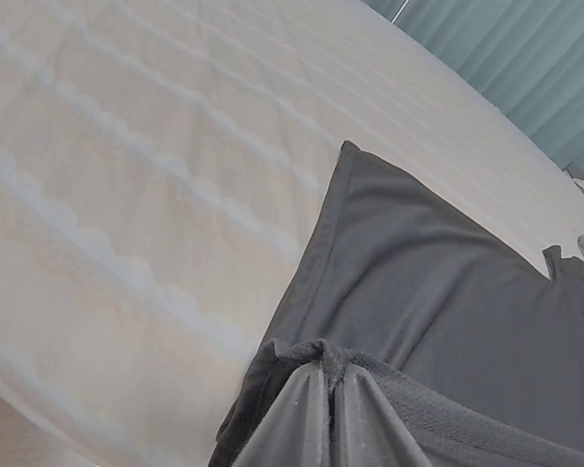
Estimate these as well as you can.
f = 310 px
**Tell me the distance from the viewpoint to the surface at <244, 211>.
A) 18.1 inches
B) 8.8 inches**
B

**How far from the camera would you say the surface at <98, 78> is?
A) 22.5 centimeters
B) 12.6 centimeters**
A

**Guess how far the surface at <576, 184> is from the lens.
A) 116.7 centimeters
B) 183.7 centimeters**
A

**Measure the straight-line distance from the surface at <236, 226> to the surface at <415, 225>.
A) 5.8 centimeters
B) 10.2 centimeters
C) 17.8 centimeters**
C

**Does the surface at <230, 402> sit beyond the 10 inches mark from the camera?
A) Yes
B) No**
B

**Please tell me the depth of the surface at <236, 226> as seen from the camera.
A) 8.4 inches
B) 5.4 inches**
A

